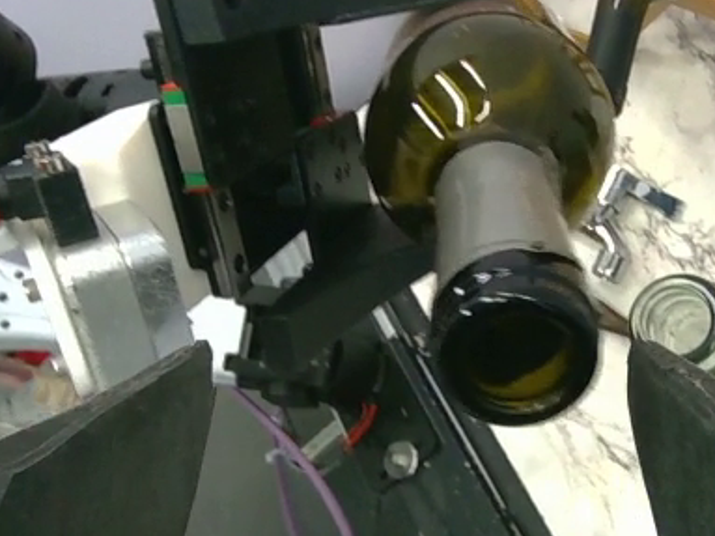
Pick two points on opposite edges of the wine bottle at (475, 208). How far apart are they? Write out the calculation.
True size ≈ 5.8 cm
Edges: (387, 208), (588, 208)
Apparent size = 588 − 387 = 201 px
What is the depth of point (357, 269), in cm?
23.8
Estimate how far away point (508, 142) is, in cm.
17.7
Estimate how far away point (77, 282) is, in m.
0.151
